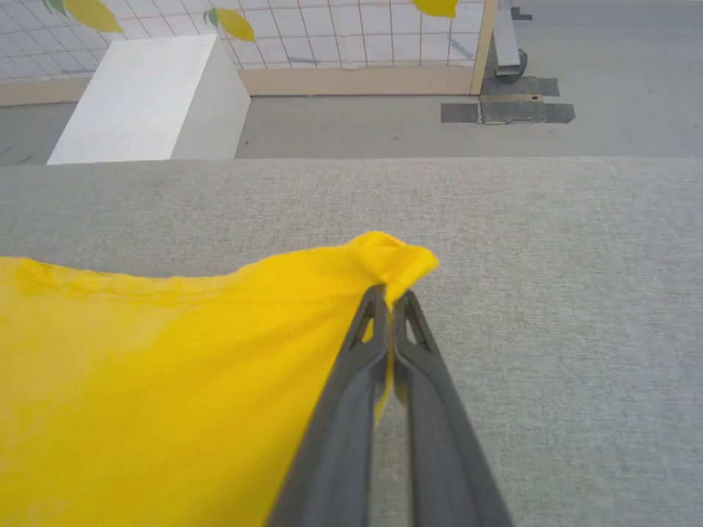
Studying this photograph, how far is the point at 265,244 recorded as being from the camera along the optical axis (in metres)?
0.21

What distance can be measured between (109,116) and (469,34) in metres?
0.61

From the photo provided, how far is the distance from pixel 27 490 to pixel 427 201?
241mm

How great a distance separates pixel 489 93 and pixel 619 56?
11.32 inches

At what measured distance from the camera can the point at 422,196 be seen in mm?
220

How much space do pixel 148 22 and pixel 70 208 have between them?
580 millimetres

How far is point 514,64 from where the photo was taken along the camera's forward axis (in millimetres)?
626

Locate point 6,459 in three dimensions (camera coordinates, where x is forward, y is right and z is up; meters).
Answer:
(0.171, -0.161, -0.091)

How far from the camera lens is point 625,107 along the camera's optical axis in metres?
0.64

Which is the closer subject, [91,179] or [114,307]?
[114,307]

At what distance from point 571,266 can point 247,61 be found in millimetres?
717

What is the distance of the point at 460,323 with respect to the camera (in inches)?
7.00

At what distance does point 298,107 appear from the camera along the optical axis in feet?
2.52

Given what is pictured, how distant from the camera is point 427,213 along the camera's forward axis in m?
0.21

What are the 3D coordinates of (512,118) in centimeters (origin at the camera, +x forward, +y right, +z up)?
(67.0, 31.0, 27.7)

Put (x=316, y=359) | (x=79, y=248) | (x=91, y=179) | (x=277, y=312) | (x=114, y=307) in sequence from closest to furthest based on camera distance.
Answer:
(x=316, y=359) < (x=277, y=312) < (x=114, y=307) < (x=79, y=248) < (x=91, y=179)

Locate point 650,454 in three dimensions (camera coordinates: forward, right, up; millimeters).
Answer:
(143, 128, -82)

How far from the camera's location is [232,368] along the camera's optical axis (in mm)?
170

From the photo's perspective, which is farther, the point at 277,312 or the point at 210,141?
the point at 210,141

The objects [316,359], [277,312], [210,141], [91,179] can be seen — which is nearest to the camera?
[316,359]

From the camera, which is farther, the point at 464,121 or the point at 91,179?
the point at 464,121

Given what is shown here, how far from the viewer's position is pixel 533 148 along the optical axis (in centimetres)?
63.6

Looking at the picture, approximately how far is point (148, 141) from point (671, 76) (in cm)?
96.8
